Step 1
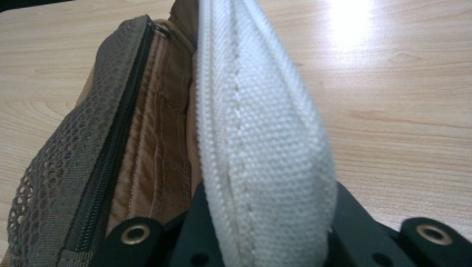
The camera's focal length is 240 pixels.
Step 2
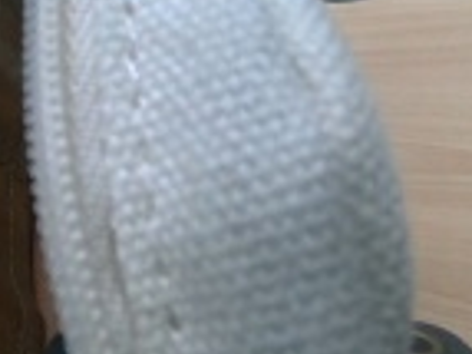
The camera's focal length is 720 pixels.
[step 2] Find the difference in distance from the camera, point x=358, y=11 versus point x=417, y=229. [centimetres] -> 10.7
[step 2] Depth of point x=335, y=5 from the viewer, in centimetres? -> 35.4
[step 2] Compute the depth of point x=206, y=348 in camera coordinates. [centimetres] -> 6.0
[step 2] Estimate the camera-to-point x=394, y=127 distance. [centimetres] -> 27.7
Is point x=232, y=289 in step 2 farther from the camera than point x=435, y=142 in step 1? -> No
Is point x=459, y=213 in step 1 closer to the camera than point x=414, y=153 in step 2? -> Yes
